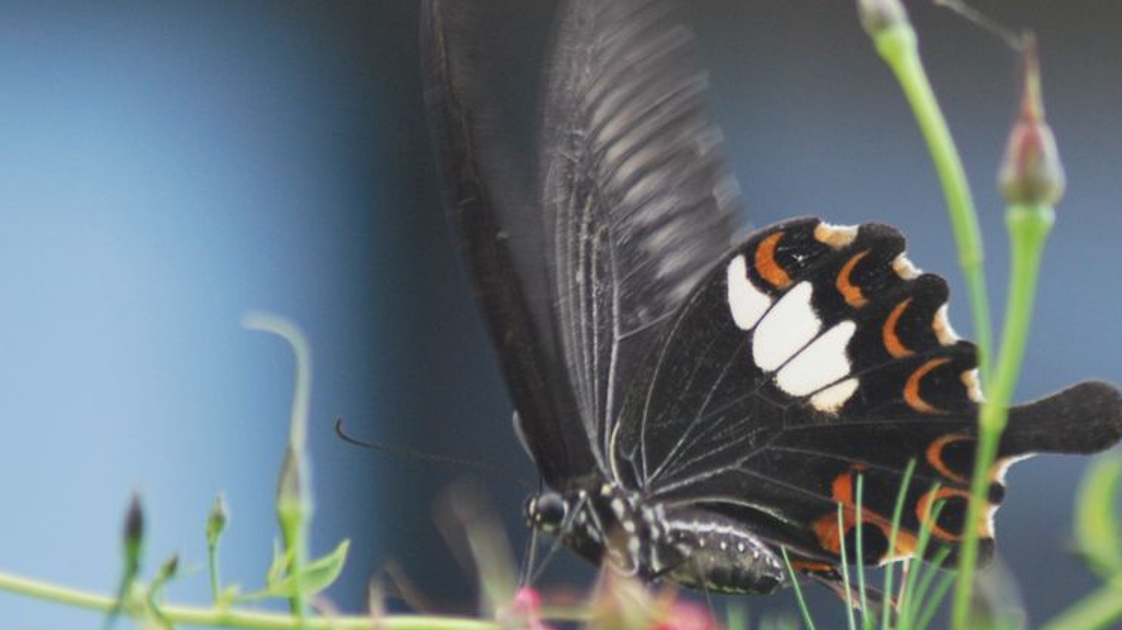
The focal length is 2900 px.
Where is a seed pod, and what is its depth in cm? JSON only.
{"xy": [1032, 146], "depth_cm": 25.8}
